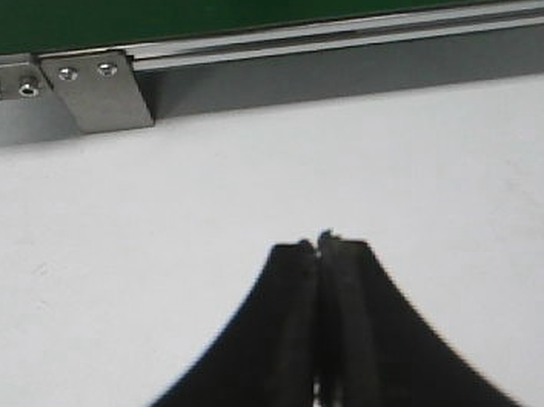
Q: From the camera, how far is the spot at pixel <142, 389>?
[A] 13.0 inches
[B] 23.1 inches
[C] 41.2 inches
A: A
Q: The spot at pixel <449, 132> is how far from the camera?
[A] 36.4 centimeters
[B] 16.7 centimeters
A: A
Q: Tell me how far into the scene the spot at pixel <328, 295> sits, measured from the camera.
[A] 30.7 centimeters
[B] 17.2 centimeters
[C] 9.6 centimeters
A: C
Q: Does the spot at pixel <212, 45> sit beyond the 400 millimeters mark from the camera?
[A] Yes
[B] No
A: B
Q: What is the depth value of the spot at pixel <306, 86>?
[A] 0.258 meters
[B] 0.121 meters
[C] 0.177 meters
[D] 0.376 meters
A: D
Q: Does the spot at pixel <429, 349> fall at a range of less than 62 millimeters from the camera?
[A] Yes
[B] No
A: B
